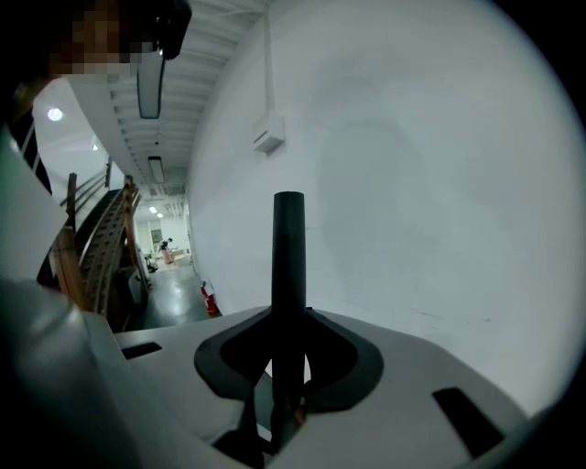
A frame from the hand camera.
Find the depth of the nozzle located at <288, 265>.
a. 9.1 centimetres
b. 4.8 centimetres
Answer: a
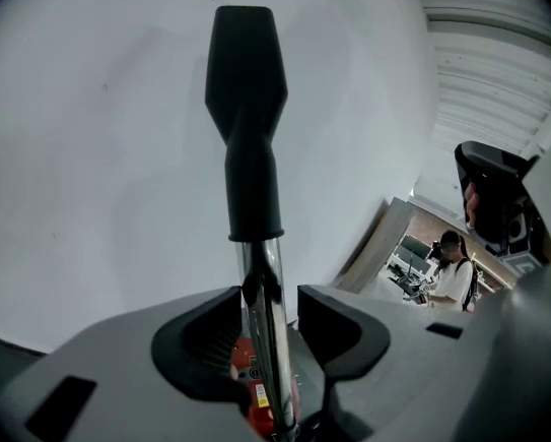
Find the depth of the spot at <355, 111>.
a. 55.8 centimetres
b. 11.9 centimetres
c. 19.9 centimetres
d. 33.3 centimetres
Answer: d
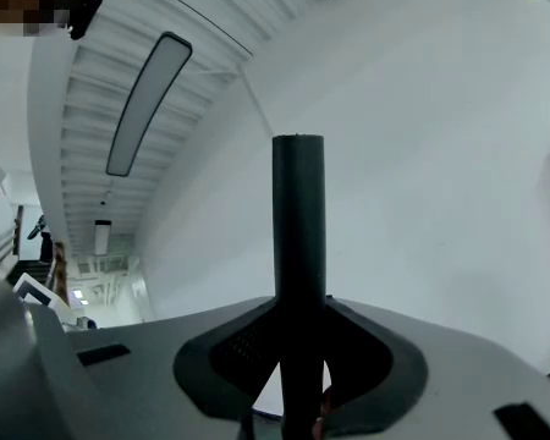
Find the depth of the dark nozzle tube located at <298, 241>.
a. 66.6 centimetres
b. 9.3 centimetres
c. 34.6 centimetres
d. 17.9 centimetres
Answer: b
